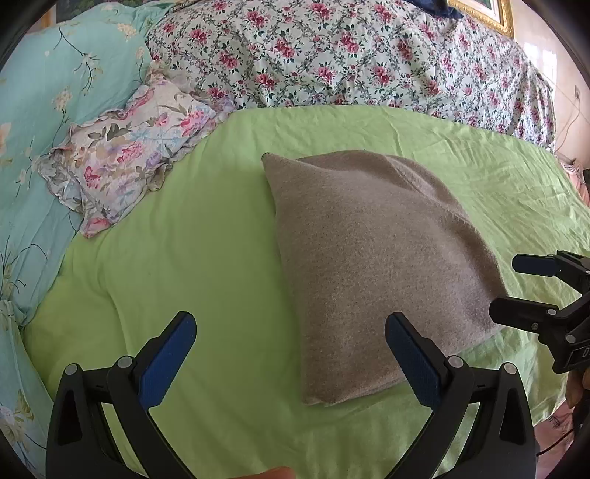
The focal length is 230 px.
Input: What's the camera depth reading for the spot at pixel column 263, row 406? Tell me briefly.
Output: 158 mm.
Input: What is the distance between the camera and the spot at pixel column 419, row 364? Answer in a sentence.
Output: Its depth is about 70 mm.
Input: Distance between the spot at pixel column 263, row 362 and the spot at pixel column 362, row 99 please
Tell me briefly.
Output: Just about 597 mm.
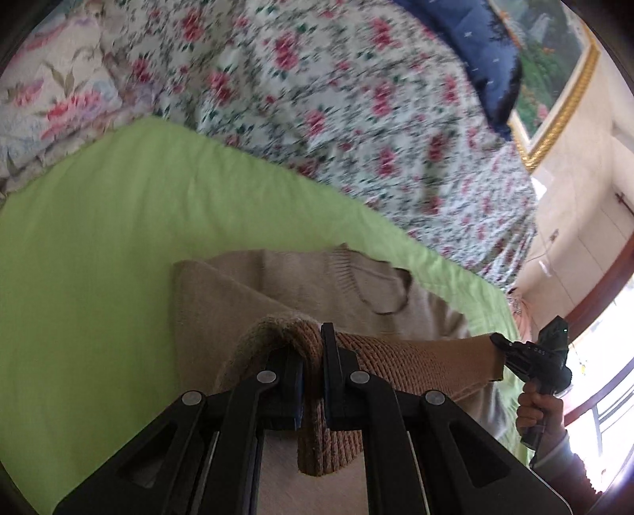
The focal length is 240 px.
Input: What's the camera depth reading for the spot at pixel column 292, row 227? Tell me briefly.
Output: 290 mm.
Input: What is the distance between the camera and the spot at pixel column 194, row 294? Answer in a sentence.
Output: Its depth is about 167 mm.
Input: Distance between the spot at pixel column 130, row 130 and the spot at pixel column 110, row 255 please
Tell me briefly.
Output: Just about 179 mm.
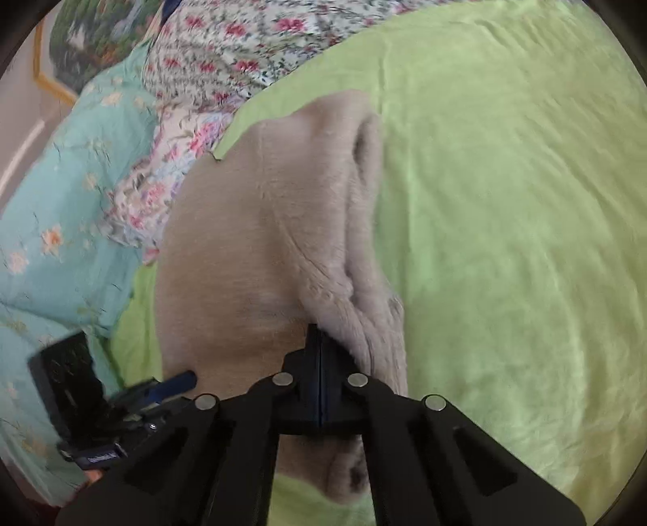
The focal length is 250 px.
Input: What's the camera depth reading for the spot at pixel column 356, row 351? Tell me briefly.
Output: 92 mm.
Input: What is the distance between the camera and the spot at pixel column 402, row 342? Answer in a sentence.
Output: Its depth is about 105 mm.
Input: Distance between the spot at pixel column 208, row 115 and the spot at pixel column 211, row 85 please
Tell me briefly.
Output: Just about 82 mm.
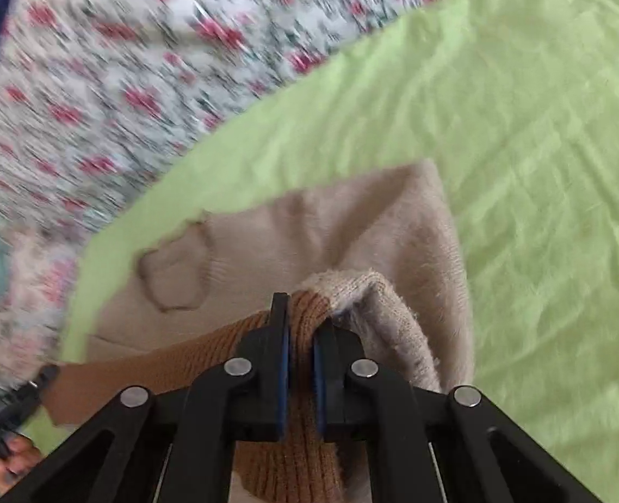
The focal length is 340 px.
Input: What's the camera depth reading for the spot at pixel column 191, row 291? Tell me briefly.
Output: 296 mm.
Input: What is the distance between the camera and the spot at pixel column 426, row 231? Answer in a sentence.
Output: Its depth is about 159 mm.
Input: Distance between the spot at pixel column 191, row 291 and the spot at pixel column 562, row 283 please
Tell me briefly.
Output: Just about 285 mm.
